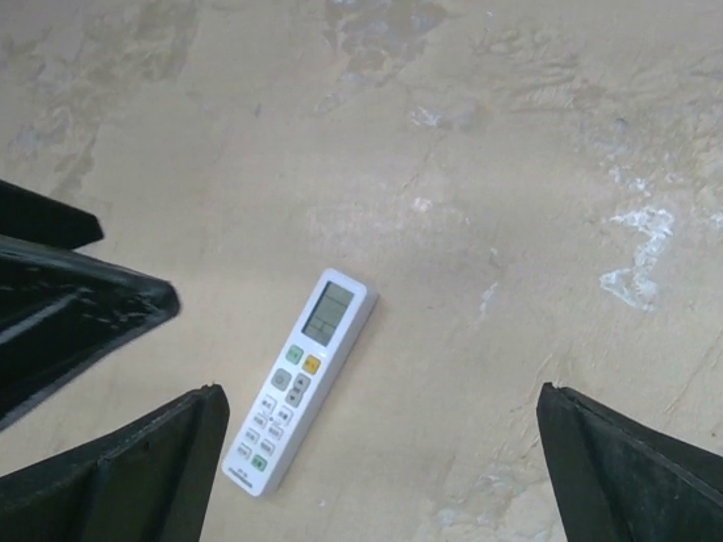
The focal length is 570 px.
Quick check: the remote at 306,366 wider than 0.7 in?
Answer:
Yes.
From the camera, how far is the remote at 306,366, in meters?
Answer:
The remote at 306,366 sits about 0.357 m away.
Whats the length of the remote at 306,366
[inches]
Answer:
Approximately 5.8 in.
